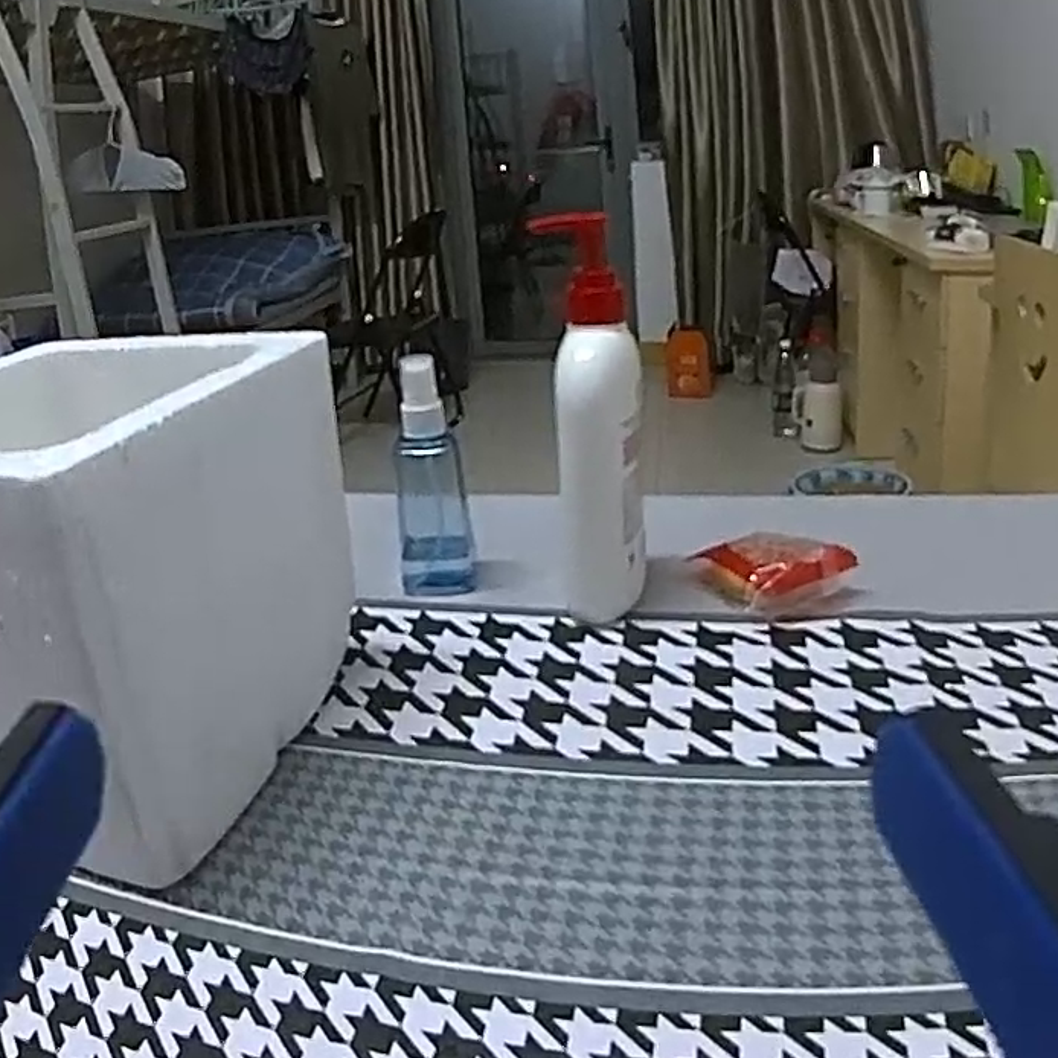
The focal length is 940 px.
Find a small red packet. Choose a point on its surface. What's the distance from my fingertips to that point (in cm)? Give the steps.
Where the fingertips would meet: pixel (493, 703), depth ≈ 12.9 cm
Small red packet: pixel (767, 573), depth ≈ 45.6 cm
Ahead = object depth - fingertip depth = 45.6 - 12.9 = 32.7 cm
Right of the fingertips ≈ 14.2 cm
Down from the fingertips ≈ 2.8 cm
Distance = √(ahead² + right² + down²) = √(32.7² + 14.2² + 2.8²) = 35.8 cm
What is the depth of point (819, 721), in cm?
36.7
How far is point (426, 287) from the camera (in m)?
3.684
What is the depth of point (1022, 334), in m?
1.141
